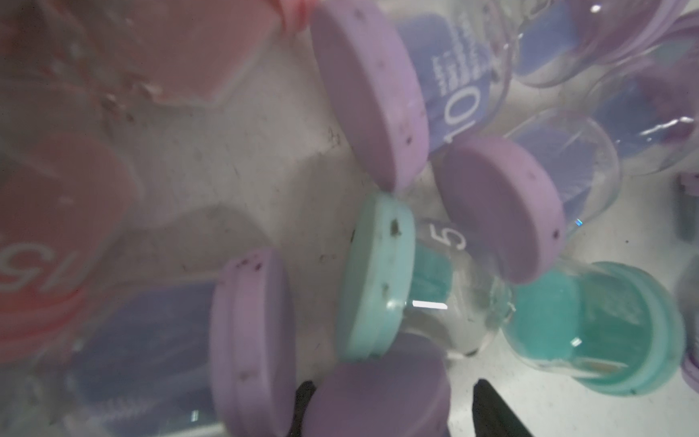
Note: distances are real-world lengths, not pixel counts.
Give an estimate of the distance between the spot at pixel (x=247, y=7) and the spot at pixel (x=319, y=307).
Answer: About 8.5 centimeters
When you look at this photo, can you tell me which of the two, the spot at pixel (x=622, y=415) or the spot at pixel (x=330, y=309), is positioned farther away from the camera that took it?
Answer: The spot at pixel (x=622, y=415)
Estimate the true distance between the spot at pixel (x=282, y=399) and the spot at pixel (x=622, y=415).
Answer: About 17.0 centimeters
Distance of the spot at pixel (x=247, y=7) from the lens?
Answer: About 7.0 centimeters
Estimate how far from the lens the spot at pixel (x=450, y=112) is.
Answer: About 7.0 centimeters
